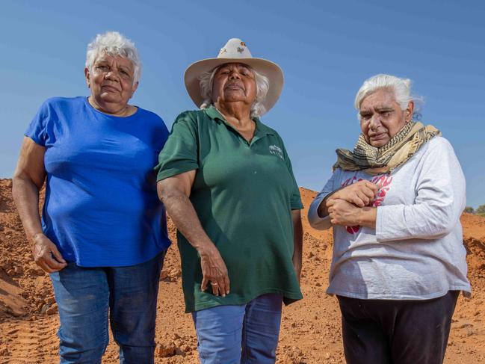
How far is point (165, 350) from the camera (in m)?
5.031
